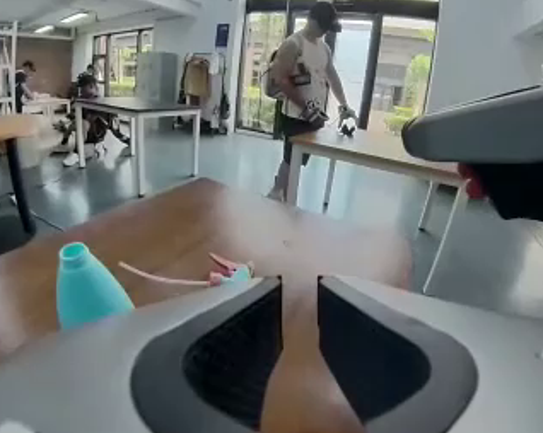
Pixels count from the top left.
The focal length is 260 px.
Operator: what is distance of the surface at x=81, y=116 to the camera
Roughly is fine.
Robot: 223 cm
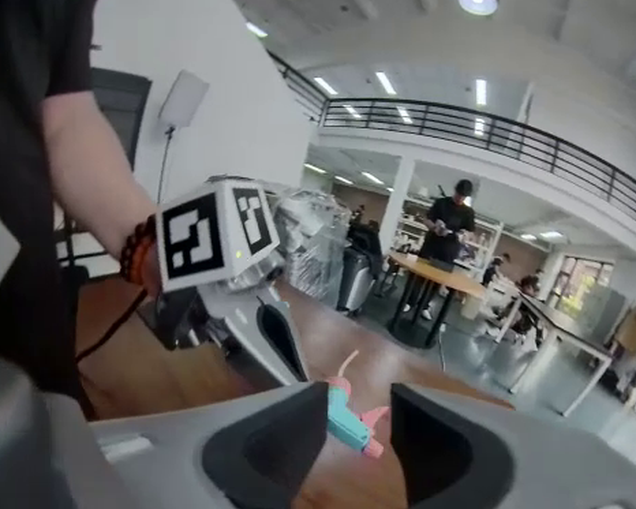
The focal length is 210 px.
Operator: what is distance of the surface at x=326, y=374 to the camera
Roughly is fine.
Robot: 35 cm
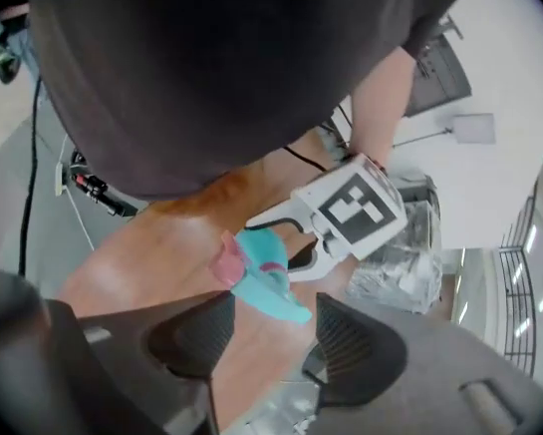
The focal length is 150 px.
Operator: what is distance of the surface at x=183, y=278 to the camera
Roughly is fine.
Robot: 26 cm
